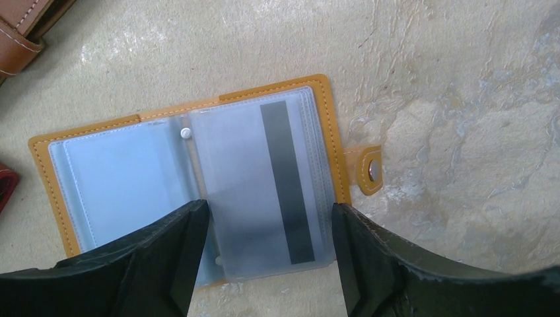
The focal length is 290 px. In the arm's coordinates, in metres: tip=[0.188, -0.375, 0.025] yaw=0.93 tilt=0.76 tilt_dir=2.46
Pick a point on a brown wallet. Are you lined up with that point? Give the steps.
Brown wallet: pixel (30, 16)
Where the gripper would land if lowered straight down: (269, 206)
Gap right in the image ≈ -0.108 m
Gap up in the image ≈ 0.090 m
Image right, in the arm's axes = (cos(yaw), sin(yaw)) = (cos(0.93), sin(0.93)) = (0.598, 0.802)
Image up, in the arm's axes = (-sin(yaw), cos(yaw)) = (-0.802, 0.598)
Move = gap right · image right + gap up · image up = -0.108 · (0.598, 0.802) + 0.090 · (-0.802, 0.598) = (-0.137, -0.033) m
New position = tip + move = (0.188, -0.375) + (-0.137, -0.033) = (0.051, -0.408) m
Distance to move = √((-0.137)² + (-0.033)²) = 0.141 m
Lined up (within 0.02 m)? 0.141 ≥ 0.02, so no
